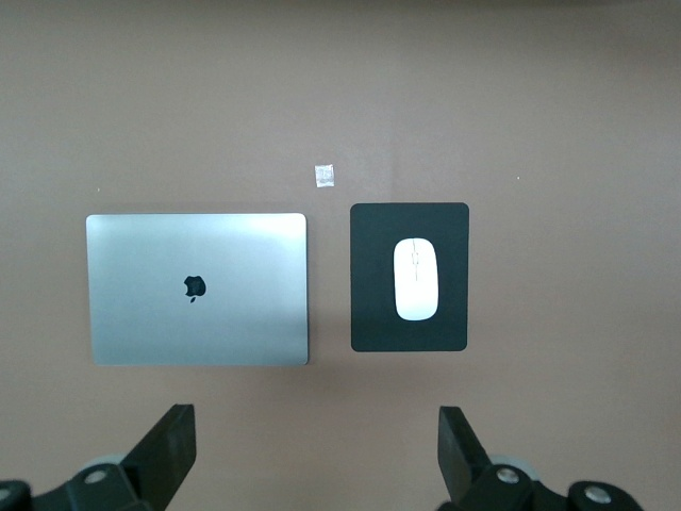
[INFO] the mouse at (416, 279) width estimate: 0.059m
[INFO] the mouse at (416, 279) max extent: 0.112m
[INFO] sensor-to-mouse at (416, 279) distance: 0.570m
